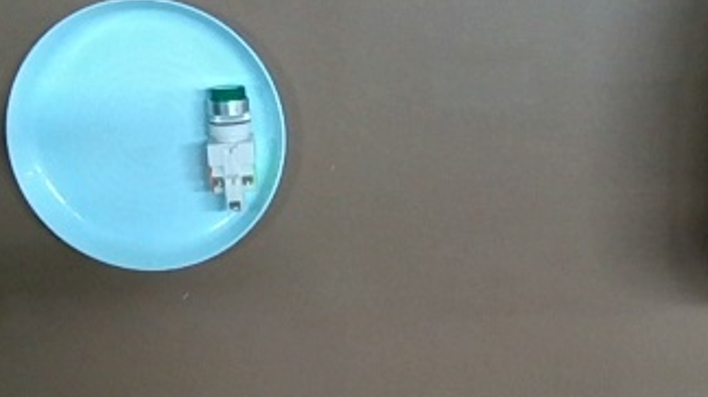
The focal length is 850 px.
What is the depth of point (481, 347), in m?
0.614
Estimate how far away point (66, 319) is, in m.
0.609
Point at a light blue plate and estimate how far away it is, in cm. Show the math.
Position in the image: (108, 101)
Edge pixels: (7, 134), (285, 134)
Size in pixels = 285 − 7 = 278 px
True size ≈ 18.5 cm
Depth = focal length × true size / size in pixels = 850 × 18.5 / 278 = 56.6 cm
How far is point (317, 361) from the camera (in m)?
0.616
